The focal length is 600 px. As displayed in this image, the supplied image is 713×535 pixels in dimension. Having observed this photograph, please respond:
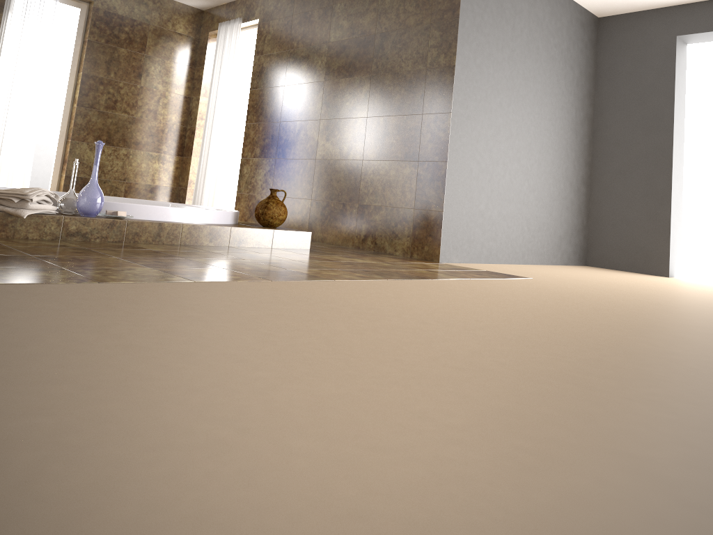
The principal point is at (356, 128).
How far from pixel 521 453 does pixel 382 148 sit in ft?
13.0

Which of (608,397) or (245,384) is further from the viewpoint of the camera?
(608,397)

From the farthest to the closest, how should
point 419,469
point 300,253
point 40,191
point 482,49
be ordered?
point 482,49 > point 300,253 > point 40,191 > point 419,469

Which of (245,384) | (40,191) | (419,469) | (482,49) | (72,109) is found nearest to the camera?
(419,469)

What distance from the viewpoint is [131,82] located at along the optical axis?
6623 mm

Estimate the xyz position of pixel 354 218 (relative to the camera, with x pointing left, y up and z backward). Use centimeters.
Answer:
(1, -72, -488)

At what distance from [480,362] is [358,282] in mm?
1287

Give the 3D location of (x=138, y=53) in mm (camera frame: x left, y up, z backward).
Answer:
(2425, 833, -6685)

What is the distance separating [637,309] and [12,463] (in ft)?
8.51

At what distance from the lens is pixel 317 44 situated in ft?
18.4

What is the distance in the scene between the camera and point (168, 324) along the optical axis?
4.54ft

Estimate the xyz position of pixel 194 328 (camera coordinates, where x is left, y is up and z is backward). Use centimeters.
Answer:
(37, -46, -137)

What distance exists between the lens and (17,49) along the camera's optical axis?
229 inches

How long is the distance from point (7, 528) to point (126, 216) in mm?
2922

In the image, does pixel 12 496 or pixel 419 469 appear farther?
pixel 419 469

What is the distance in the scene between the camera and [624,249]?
559 centimetres

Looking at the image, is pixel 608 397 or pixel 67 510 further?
pixel 608 397

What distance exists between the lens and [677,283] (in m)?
4.59

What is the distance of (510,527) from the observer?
613mm

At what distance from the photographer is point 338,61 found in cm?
534

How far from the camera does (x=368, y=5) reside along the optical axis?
519 cm

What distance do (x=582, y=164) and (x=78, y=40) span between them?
5.30 m

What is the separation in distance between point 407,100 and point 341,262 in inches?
65.0
